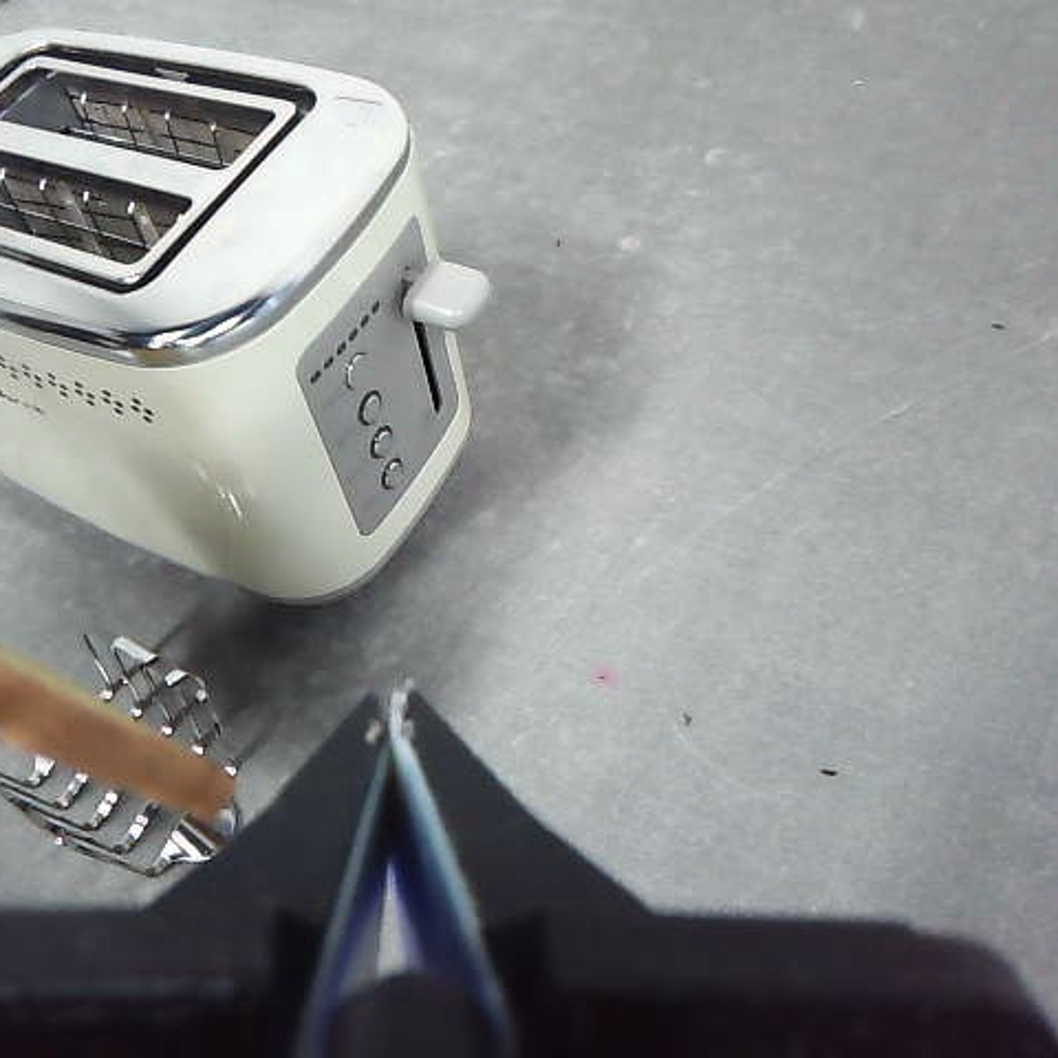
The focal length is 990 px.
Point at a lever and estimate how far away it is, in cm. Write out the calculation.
Pixel: (446, 292)
Edges: (411, 284), (482, 308)
Apparent span = √((482 - 411)² + (308 - 284)²) = 75 px
Actual span ≈ 2.8 cm
Distance = focal length × actual span / apparent span = 990 × 2.8 / 75 = 37.0 cm
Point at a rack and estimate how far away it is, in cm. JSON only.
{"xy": [139, 829], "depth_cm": 41.1}
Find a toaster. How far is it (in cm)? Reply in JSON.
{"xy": [177, 333], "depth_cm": 31.5}
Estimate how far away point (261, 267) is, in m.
0.321
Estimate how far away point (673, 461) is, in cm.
46.2
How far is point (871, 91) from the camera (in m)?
0.582
